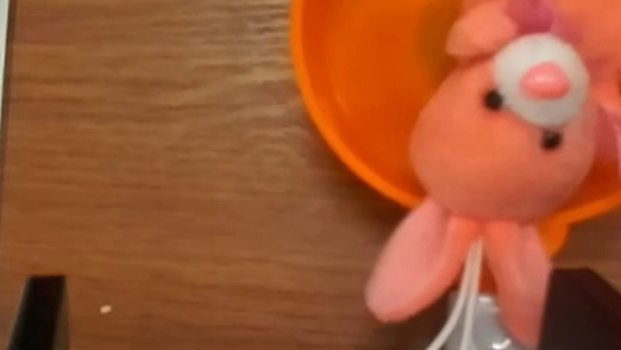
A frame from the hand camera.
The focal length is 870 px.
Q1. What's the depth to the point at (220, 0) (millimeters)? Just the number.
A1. 233

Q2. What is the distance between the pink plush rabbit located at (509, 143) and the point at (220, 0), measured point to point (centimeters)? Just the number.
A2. 9.1

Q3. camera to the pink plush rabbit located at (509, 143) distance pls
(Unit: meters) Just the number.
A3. 0.180

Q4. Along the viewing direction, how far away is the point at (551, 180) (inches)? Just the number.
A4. 7.3

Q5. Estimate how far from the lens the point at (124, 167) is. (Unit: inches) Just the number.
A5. 9.0

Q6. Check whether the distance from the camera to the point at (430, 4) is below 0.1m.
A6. nope

